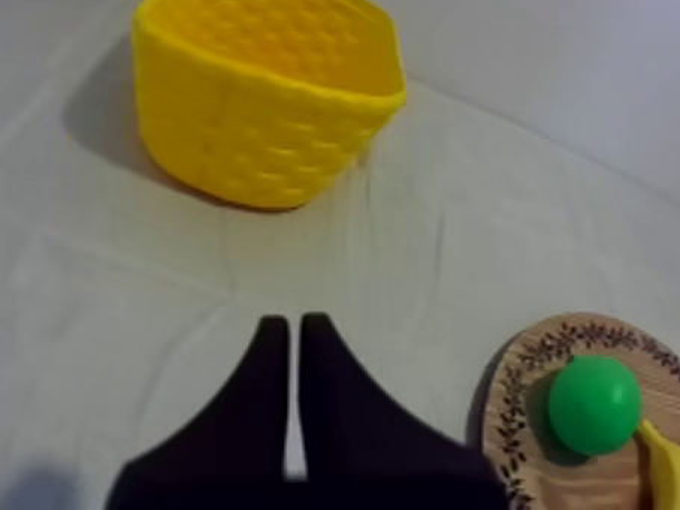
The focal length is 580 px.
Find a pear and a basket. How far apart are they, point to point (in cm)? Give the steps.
Pear: pixel (595, 406), depth ≈ 31.9 cm
Basket: pixel (263, 81), depth ≈ 33.5 cm
Gap in the image plane ≈ 29.1 cm
Depth gap = 33.5 − 31.9 = 1.6 cm
Straight-line distance = √(gap in the image plane² + depth gap²) = √(29.1² + 1.6²) = 29.1 cm
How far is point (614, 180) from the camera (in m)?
0.685
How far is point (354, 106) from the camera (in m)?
0.354
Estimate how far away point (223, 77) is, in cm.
33.7
